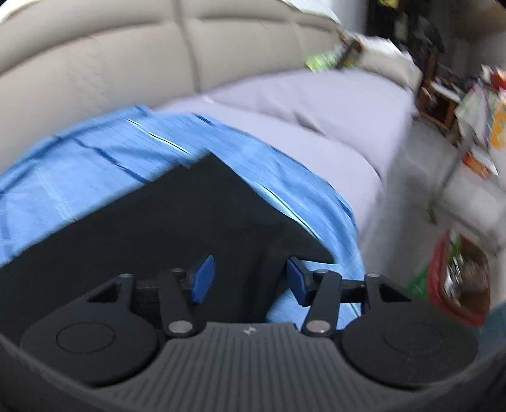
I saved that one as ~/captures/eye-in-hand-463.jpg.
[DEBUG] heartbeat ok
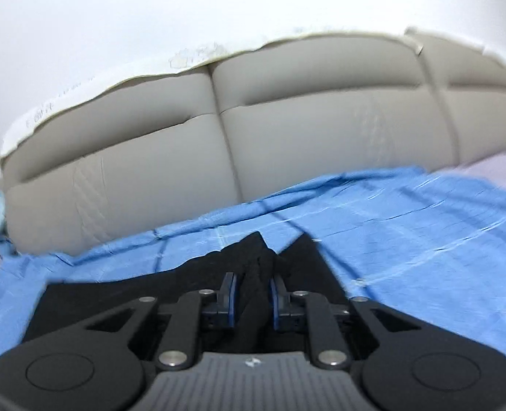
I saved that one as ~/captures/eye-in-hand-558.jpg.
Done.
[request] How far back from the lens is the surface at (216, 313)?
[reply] 3.5in
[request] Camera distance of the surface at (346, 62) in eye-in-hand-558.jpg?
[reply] 24.4in
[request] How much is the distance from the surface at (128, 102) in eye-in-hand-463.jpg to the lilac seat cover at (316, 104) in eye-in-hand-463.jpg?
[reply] 19.0in
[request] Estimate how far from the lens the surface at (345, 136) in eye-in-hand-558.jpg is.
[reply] 23.3in
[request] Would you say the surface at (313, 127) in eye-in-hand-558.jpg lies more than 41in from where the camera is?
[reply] no
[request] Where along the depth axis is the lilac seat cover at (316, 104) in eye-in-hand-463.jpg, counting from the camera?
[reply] 22.7in
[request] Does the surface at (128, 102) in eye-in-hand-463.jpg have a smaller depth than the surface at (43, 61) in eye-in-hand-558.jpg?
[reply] yes
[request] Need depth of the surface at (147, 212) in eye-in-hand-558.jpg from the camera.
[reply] 22.9in
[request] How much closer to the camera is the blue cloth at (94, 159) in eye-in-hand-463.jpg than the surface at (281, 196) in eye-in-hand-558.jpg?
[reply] 9.6in
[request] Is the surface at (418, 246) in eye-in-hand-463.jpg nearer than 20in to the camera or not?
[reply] no
